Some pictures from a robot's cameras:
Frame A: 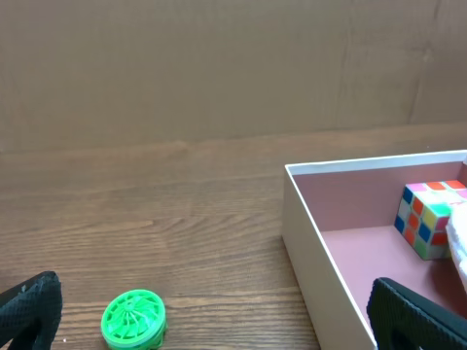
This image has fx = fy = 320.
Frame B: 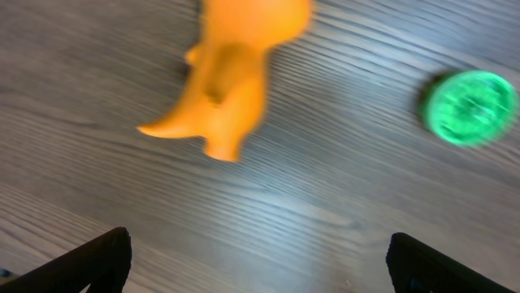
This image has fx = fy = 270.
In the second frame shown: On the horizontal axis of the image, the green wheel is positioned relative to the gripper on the right.
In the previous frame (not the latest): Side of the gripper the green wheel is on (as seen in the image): left
